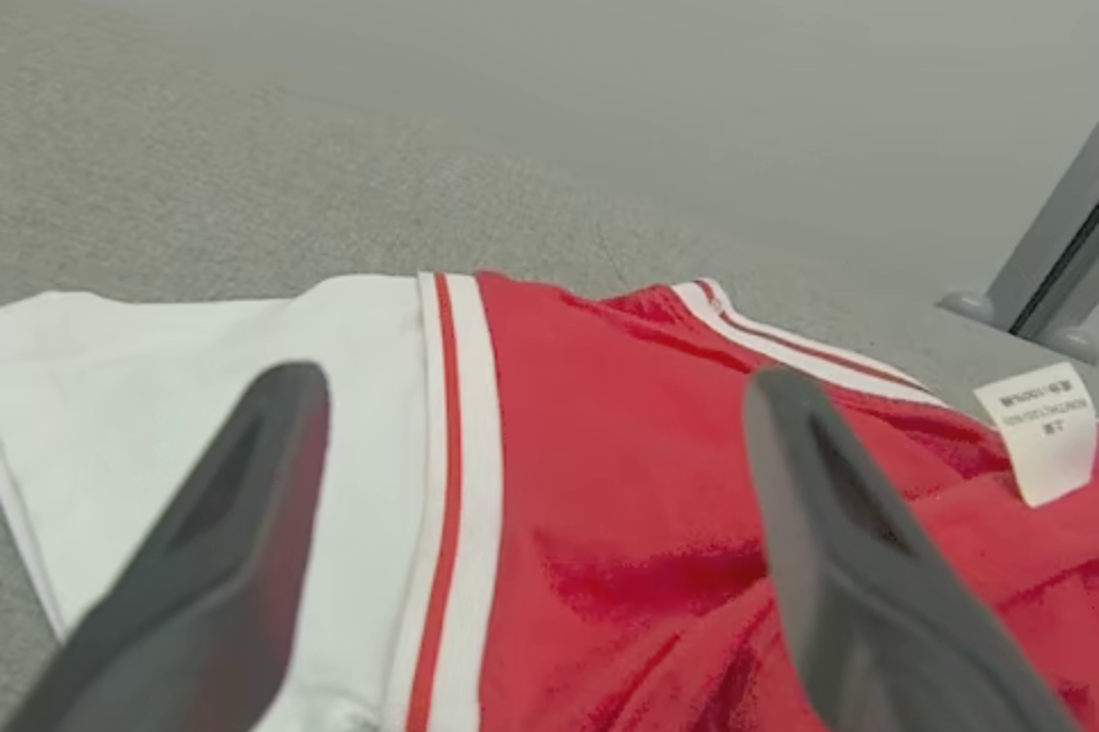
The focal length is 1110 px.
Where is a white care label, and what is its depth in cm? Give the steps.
Location: (1038, 404)
Endpoints: (1025, 375), (1074, 488)
Size in the image = sqrt((1074 - 1025)^2 + (488 - 375)^2) = 123 px
True size: about 2.8 cm
Depth = focal length * true size / size in the image = 1110 * 2.8 / 123 = 25.3 cm
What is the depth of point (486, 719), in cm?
20.0
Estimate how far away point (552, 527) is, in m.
0.25
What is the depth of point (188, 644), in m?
0.07
